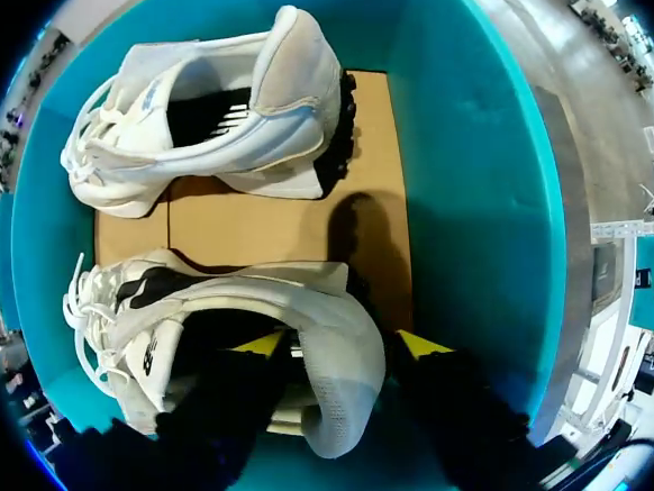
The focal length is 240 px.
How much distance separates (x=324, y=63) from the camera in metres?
0.07

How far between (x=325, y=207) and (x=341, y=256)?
40 millimetres

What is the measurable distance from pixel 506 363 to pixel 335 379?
0.07 meters

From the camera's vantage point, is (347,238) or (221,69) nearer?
(221,69)

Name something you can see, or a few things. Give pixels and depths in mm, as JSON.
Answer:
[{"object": "turquoise shoebox", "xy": [462, 137], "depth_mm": 87}]

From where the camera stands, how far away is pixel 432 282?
0.15 metres

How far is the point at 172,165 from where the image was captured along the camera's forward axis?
93 mm

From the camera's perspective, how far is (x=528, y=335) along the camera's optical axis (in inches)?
2.14

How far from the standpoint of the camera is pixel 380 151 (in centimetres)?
17.9

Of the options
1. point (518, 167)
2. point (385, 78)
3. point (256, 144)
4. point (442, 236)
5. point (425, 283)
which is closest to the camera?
point (518, 167)

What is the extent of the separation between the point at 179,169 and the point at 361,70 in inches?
7.14

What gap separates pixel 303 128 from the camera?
97 mm

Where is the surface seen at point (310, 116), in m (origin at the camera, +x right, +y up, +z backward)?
(-0.008, 0.056, -0.092)

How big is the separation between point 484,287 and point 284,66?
0.389ft

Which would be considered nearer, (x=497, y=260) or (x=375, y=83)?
(x=497, y=260)

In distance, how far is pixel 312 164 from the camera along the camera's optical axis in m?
0.14

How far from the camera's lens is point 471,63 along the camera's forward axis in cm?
6.2

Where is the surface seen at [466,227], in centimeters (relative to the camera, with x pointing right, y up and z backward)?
(6.5, 0.9, -9.7)
